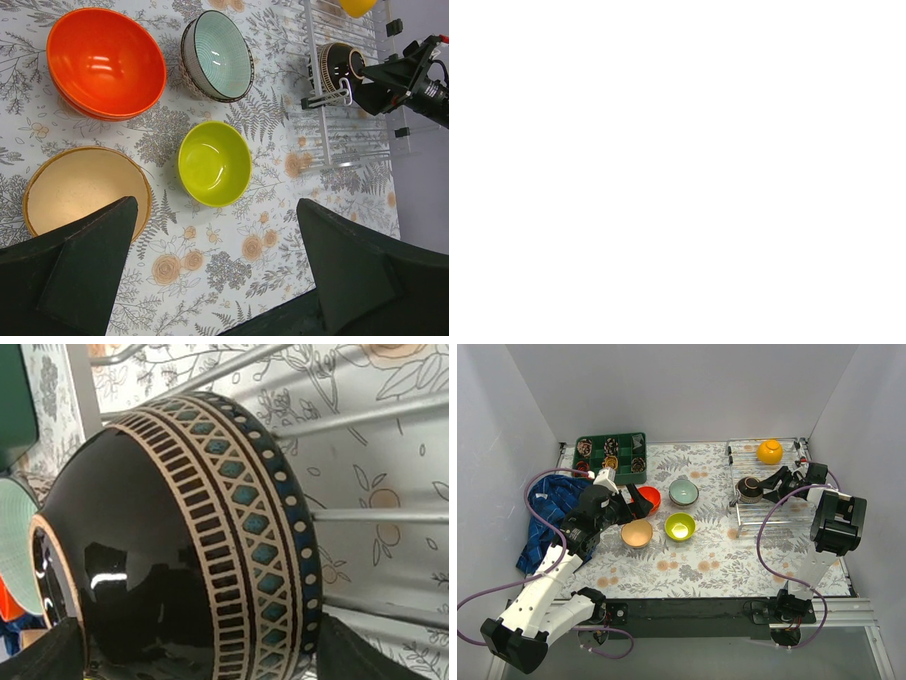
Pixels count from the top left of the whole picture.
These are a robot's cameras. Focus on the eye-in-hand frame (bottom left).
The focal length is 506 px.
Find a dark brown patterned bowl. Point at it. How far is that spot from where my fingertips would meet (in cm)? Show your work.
Where the fingertips would meet: at (205, 626), depth ~ 14.9 cm
Dark brown patterned bowl: at (184, 569), depth ~ 12.0 cm
Ahead = object depth - fingertip depth = 12.0 - 14.9 = -2.9 cm
Right of the fingertips ~ -0.5 cm
Down from the fingertips ~ -1.7 cm
Total distance = sqrt(ahead**2 + right**2 + down**2) = sqrt((-2.9)**2 + (-0.5)**2 + (-1.7)**2) = 3.4 cm
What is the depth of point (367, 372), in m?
0.164
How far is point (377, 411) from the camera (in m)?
0.164
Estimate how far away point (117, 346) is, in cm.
32.4
